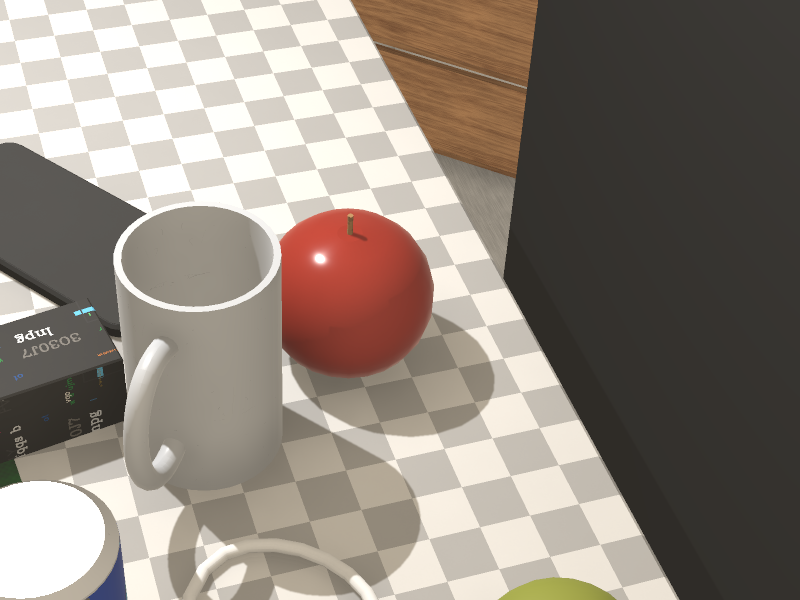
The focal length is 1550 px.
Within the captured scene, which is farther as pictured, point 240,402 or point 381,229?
point 381,229

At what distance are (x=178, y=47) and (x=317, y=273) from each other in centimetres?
28.6

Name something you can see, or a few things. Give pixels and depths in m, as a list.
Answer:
- phone (60,232): 0.766 m

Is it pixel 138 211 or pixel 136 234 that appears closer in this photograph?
pixel 136 234

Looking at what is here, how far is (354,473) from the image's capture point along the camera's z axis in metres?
0.673

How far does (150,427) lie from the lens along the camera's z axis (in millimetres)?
645

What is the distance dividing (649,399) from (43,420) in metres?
0.524

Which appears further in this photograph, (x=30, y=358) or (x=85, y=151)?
(x=85, y=151)

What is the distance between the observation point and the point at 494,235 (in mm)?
1880

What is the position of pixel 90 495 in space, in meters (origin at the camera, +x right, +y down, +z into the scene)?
(-0.098, 0.062, 0.489)

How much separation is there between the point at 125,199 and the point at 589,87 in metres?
0.398

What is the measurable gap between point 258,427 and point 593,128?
1.648ft

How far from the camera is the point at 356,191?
0.814 metres

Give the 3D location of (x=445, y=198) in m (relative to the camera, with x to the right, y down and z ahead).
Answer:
(0.024, -0.053, 0.813)

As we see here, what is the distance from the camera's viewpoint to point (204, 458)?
2.126 ft

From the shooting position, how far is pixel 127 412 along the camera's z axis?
588 millimetres

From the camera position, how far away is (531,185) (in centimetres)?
121.7

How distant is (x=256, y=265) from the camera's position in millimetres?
646
